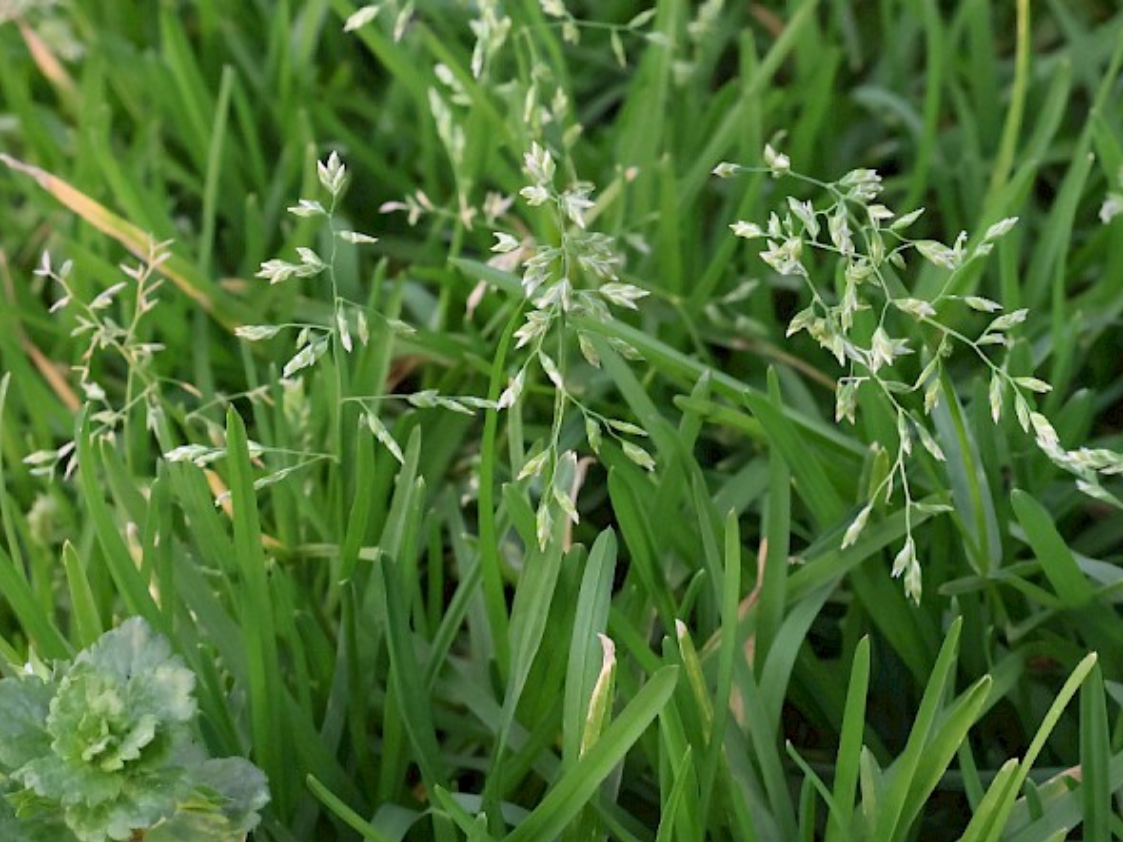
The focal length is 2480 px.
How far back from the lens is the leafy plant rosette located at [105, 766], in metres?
0.304 metres
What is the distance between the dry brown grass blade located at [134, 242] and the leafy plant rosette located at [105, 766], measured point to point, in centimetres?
13.6 centimetres
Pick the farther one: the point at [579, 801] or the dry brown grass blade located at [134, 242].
the dry brown grass blade located at [134, 242]
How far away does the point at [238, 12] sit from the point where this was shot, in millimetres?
487 millimetres
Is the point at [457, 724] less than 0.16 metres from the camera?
no
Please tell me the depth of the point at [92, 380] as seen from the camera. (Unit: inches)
16.3 inches
